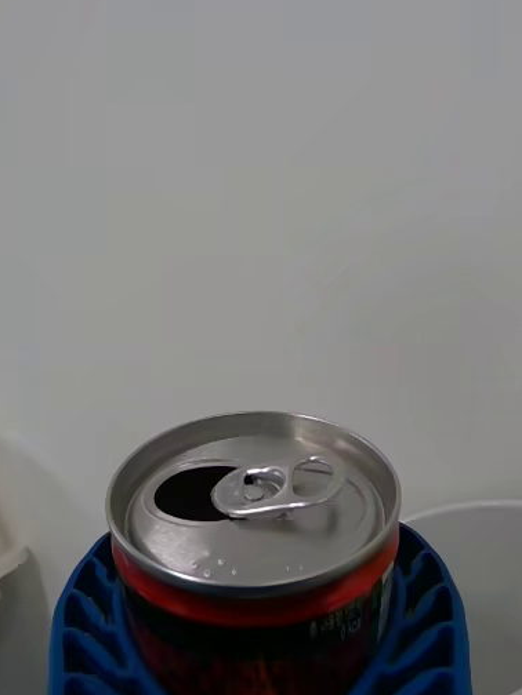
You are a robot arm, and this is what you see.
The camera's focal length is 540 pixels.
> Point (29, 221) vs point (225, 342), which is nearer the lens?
Point (225, 342)
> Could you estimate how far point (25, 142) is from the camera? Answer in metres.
0.565 meters
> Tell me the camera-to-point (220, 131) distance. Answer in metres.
0.437 meters
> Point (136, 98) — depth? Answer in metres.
0.472 meters
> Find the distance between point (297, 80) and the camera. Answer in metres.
0.391 meters
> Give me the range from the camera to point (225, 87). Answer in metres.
0.424 meters
